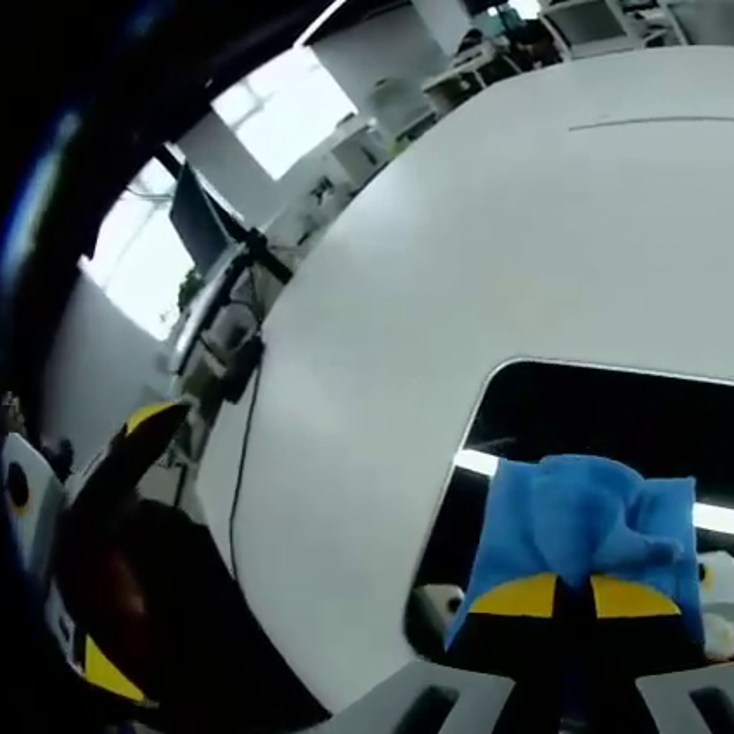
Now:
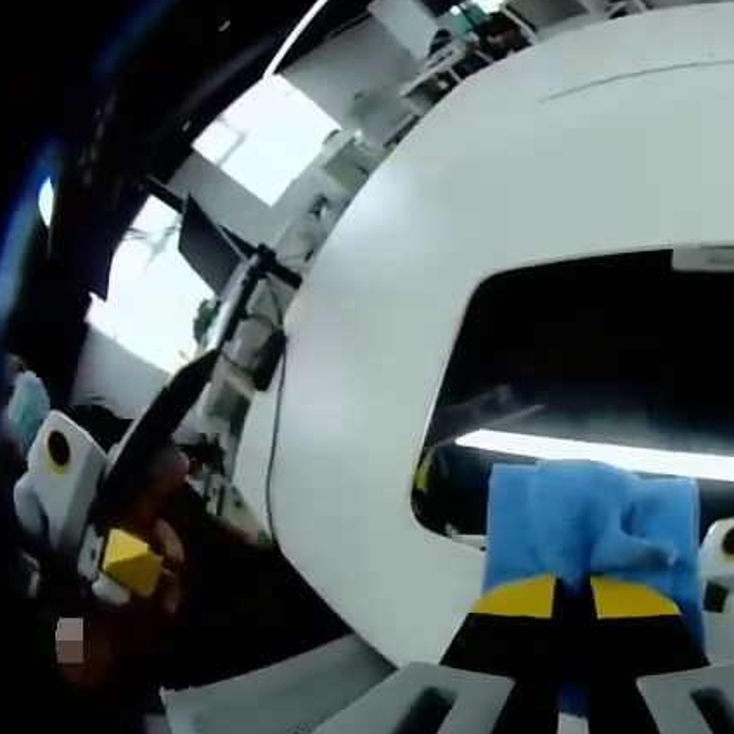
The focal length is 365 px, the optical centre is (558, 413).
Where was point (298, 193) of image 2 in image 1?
[303, 171]
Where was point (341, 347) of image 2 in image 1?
[321, 384]
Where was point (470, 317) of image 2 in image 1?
[480, 407]
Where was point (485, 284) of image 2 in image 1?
[502, 366]
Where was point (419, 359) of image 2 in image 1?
[413, 439]
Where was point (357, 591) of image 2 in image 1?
[336, 678]
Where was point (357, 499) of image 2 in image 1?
[334, 583]
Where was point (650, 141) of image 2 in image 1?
[712, 210]
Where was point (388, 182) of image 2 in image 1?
[395, 186]
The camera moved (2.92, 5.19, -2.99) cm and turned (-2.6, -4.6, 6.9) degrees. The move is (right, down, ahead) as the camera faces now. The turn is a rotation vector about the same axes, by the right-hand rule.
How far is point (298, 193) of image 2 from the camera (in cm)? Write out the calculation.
Same point in image 1: (303, 171)
Lens distortion: too large to triangulate
Depth: about 310.5 cm
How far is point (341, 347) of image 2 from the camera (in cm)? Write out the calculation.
Same point in image 1: (321, 384)
Lens distortion: too large to triangulate
Depth: about 30.9 cm
